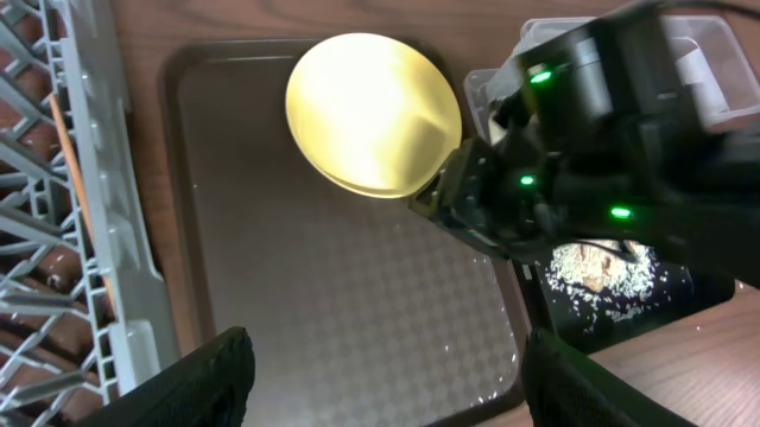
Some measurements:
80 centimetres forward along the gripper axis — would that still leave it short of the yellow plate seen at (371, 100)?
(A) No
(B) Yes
(A) No

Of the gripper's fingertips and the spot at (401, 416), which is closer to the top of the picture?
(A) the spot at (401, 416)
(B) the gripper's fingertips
(B) the gripper's fingertips

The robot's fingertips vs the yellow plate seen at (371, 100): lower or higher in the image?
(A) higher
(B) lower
(B) lower

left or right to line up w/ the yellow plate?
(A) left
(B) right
(A) left

